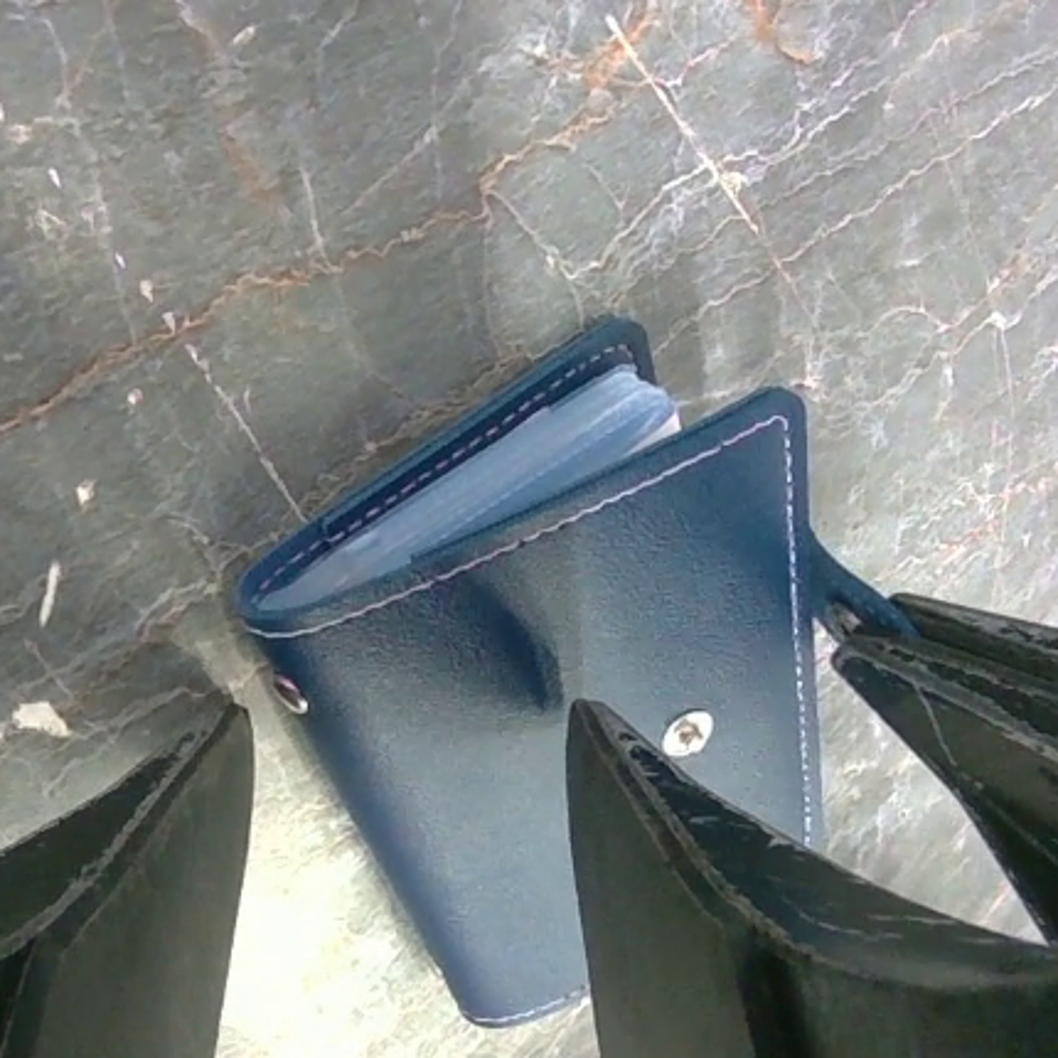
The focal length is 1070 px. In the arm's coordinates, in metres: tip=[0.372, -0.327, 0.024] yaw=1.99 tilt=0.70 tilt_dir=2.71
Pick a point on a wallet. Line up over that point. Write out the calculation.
Wallet: at (618, 591)
Spot straight below the gripper: (401, 726)
Offset right in the picture ~ 0.029 m
Offset up in the picture ~ 0.017 m
Picture right, in the arm's axes = (cos(yaw), sin(yaw)) = (cos(1.99), sin(1.99)) = (-0.407, 0.913)
Picture up, in the arm's axes = (-sin(yaw), cos(yaw)) = (-0.913, -0.407)
Move = offset right * picture right + offset up * picture up = 0.029 * (-0.407, 0.913) + 0.017 * (-0.913, -0.407) = (-0.027, 0.020) m
New position = tip + move = (0.372, -0.327) + (-0.027, 0.020) = (0.345, -0.307) m
Distance to move = sqrt((-0.027)**2 + 0.020**2) = 0.034 m
Lined up before moving (within 0.02 m)? 0.034 >= 0.02, so no
